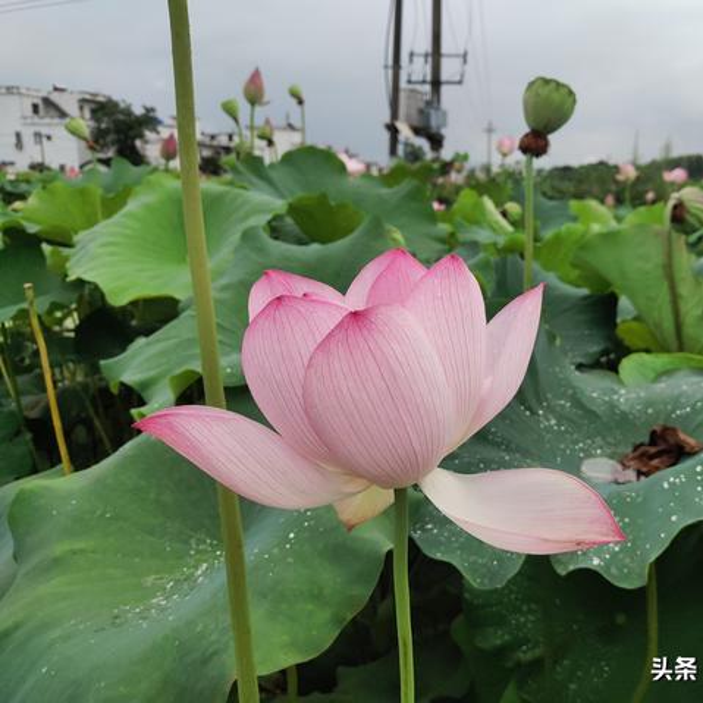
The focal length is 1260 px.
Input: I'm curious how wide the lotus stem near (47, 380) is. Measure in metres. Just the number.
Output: 0.01
